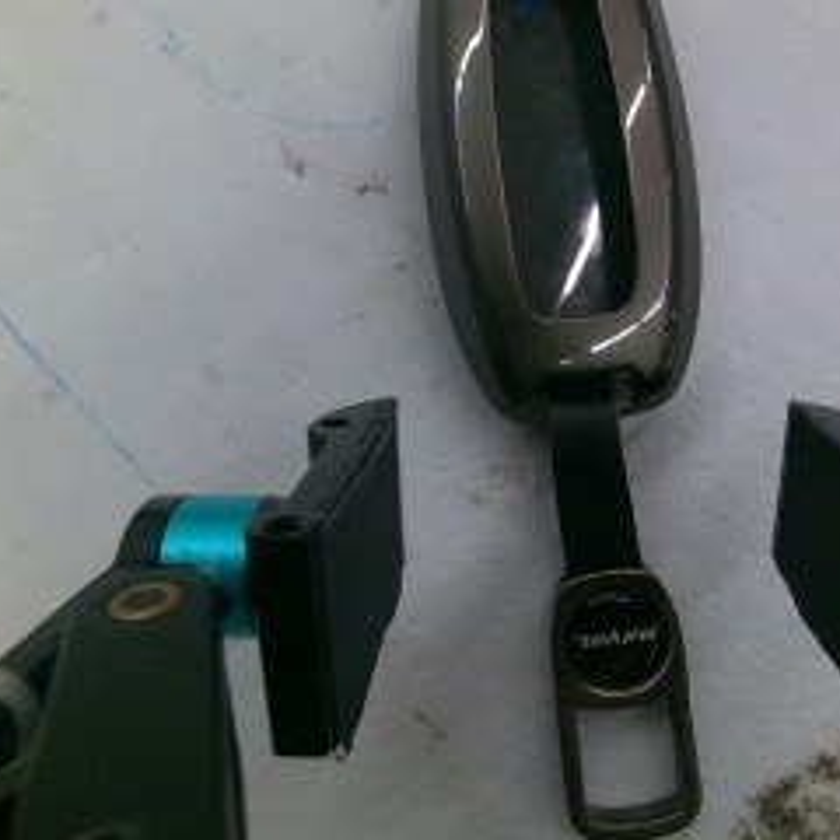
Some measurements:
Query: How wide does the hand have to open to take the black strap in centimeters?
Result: 1.1 cm
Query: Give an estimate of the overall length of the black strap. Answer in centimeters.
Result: 2.9 cm
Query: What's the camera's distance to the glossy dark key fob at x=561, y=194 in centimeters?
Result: 11.5 cm
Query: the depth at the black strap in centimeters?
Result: 11.7 cm
